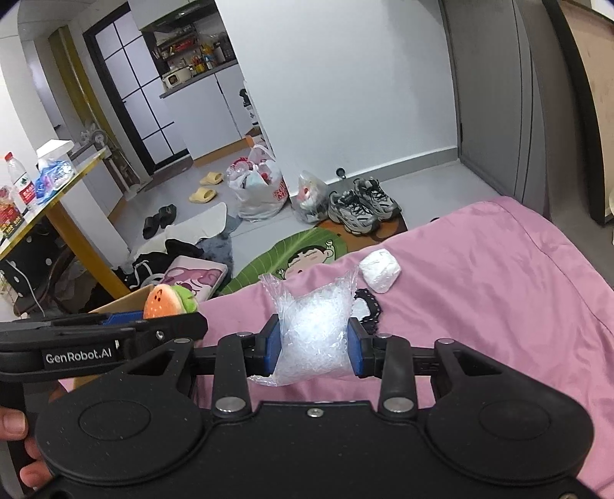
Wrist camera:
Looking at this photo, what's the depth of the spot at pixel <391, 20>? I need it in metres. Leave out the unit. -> 0.864
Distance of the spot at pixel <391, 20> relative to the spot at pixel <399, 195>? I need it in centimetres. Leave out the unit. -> 80.2
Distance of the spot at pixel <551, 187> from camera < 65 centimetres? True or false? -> true
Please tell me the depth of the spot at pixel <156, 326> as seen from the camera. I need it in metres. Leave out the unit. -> 0.132
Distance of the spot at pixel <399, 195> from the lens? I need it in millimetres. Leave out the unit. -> 1242
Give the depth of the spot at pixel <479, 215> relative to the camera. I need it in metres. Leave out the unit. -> 0.366
